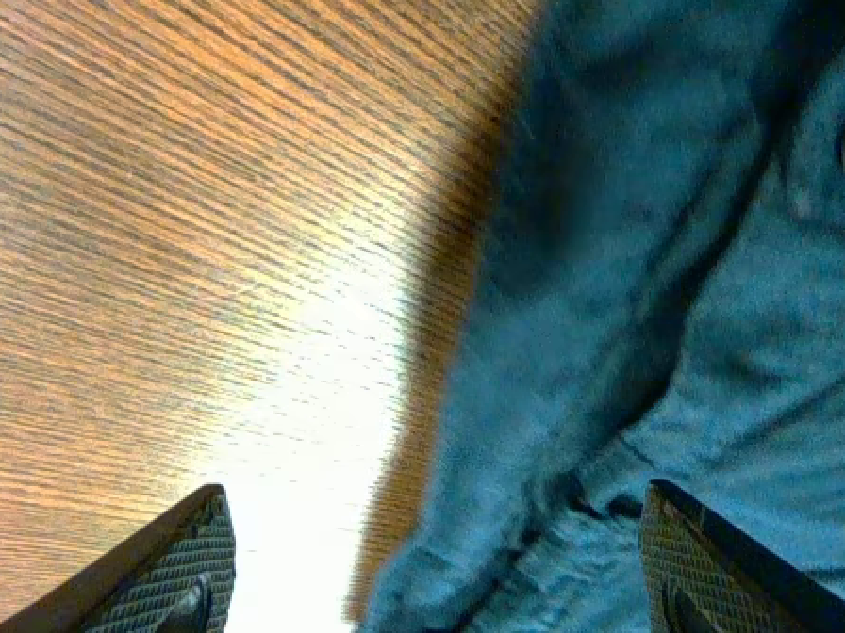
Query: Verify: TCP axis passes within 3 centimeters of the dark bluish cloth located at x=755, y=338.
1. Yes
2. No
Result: 2
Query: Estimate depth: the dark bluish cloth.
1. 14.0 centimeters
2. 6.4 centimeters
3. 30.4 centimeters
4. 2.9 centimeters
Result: 1
